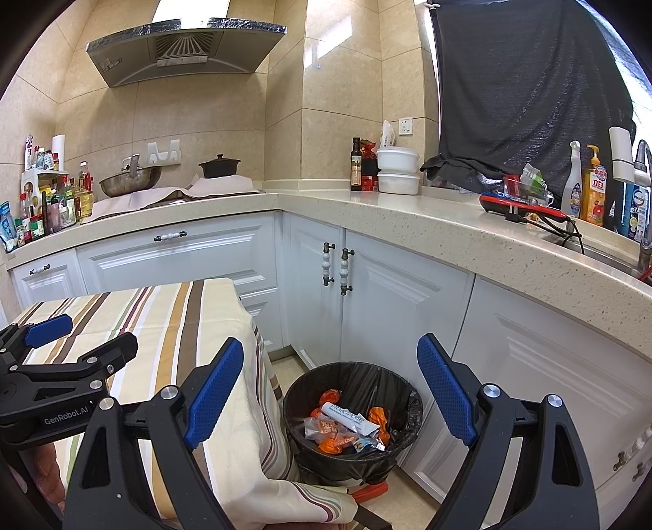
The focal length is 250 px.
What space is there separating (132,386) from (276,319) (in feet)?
2.762

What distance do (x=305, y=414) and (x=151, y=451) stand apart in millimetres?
401

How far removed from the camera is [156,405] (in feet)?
0.206

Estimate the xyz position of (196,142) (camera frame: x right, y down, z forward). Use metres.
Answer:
(-0.719, -0.714, 1.077)

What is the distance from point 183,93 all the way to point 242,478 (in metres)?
1.563

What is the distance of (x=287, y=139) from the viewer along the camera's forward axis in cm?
101.9

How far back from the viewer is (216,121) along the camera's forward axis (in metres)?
1.091

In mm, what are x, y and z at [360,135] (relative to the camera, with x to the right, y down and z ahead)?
(145, -655, 1050)

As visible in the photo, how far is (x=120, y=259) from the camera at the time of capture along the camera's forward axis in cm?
63.0

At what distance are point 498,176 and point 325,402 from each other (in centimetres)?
91.0

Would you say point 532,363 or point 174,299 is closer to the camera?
point 532,363

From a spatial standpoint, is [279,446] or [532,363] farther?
[279,446]

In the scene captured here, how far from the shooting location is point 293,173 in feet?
3.359

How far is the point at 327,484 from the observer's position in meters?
0.405

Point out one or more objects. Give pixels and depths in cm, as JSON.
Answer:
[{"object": "speckled L-shaped counter", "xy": [408, 212], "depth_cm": 38.7}, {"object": "wok", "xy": [129, 182], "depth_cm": 69.4}, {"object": "white tube", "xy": [351, 417], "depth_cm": 46.0}, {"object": "black liner", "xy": [412, 402], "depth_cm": 43.5}]

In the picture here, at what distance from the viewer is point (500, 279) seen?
10.61 inches

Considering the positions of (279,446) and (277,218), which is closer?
(279,446)

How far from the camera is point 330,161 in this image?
1021 millimetres
